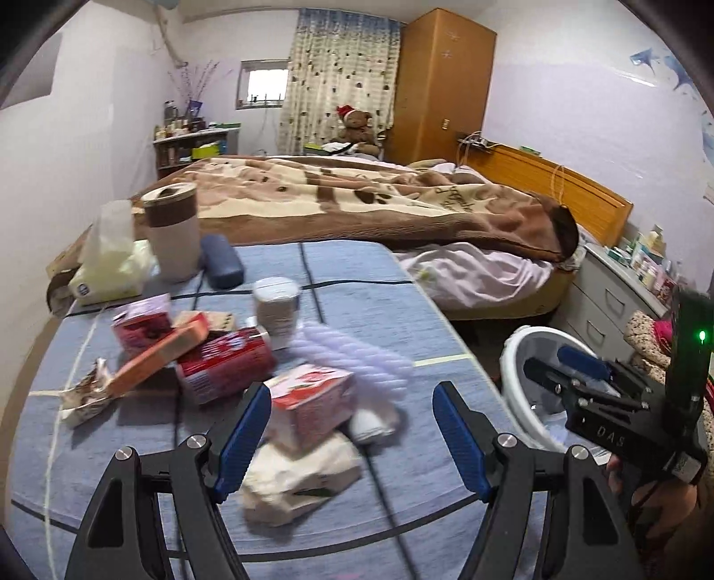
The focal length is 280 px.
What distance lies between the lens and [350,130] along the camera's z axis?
7.029ft

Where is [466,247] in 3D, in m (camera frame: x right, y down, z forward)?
(0.298, -0.172, 0.673)

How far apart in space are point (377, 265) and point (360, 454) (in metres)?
0.30

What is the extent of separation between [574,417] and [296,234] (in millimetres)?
591

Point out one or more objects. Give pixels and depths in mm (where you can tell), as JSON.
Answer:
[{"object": "white jar", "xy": [277, 308], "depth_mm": 257}, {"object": "bed", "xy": [357, 201], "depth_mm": 867}, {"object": "dark blue case", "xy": [221, 261], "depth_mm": 359}, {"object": "tissue pack", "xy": [112, 263]}, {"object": "red-and-white carton", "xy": [313, 402], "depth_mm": 171}, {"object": "crumpled wrapper", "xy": [85, 397]}]

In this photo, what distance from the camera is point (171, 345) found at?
0.18 metres

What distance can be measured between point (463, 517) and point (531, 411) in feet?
0.47

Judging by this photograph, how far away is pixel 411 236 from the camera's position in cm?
62.8

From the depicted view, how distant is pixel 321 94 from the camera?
6.278 feet

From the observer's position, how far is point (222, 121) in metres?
1.89

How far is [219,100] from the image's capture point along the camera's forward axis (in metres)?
1.74

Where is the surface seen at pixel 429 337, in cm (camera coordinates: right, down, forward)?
(9.0, 2.9, 32.0)

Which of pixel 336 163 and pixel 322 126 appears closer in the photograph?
pixel 336 163

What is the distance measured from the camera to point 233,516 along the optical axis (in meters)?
0.14

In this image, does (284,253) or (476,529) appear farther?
(284,253)

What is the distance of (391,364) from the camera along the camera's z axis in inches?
8.58

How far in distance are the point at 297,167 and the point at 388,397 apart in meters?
1.27

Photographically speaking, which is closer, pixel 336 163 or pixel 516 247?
pixel 516 247
